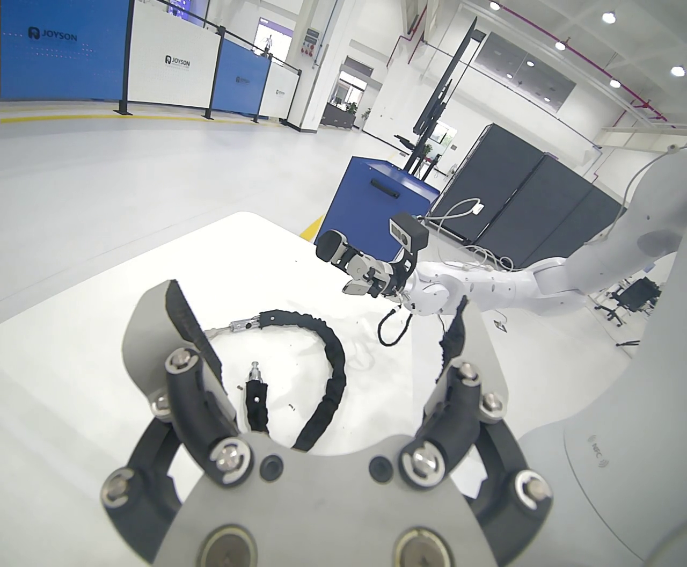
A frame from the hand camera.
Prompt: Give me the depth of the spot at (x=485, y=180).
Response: 348 centimeters.

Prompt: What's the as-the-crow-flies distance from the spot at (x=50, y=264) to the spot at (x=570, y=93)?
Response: 788 centimeters.

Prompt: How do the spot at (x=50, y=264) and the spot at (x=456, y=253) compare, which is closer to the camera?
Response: The spot at (x=50, y=264).

